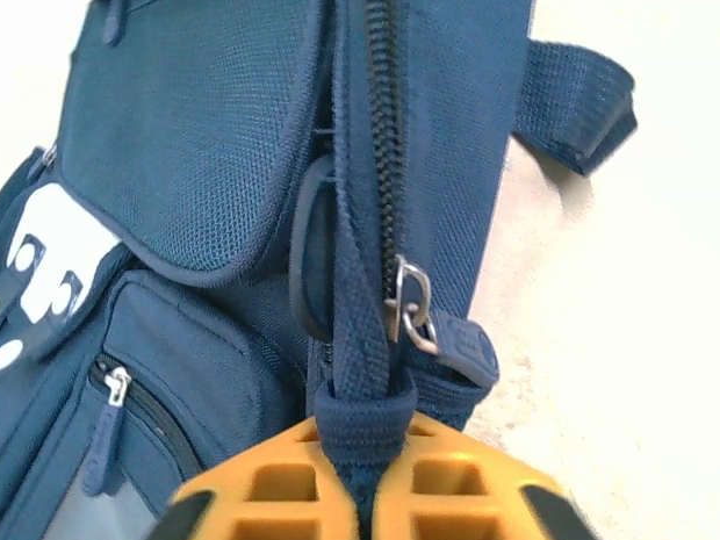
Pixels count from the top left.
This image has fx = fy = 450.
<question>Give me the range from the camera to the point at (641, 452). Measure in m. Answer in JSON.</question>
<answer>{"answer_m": 0.170}</answer>
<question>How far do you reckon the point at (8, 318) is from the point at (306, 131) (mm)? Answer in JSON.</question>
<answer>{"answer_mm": 218}</answer>
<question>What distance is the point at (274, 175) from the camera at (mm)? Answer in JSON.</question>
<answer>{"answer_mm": 104}</answer>
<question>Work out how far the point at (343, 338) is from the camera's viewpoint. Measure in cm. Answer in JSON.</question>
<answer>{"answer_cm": 7.1}</answer>
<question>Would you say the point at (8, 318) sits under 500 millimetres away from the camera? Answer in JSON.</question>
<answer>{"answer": true}</answer>
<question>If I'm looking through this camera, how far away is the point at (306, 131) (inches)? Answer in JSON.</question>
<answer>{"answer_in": 4.1}</answer>
